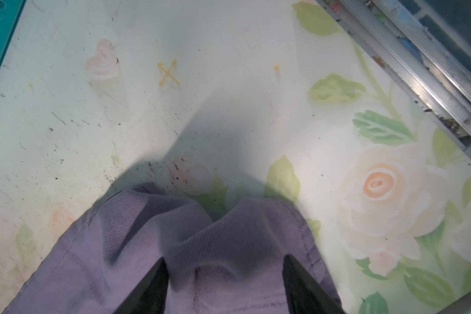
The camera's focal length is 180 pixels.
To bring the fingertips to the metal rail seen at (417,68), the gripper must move 19 centimetres to the right, 9 centimetres up and 13 centimetres forward.
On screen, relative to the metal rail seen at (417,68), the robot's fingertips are lower.
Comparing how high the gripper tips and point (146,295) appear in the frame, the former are higher.
